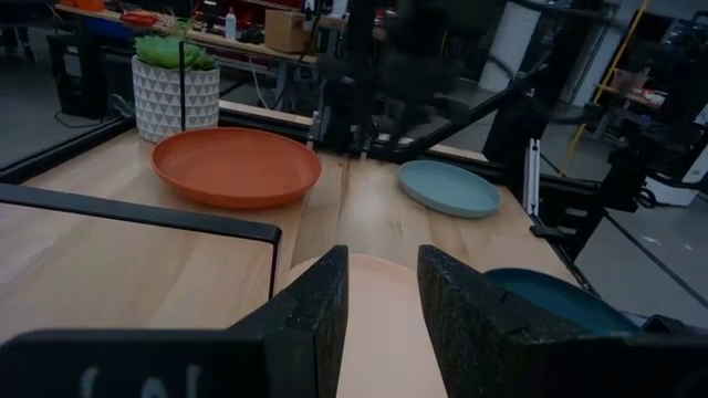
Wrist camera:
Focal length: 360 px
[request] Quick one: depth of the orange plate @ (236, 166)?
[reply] around 50.0cm
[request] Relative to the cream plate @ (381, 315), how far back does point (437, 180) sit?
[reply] around 33.8cm
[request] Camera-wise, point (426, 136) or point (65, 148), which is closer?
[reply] point (65, 148)
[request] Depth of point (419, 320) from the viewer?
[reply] around 37.9cm
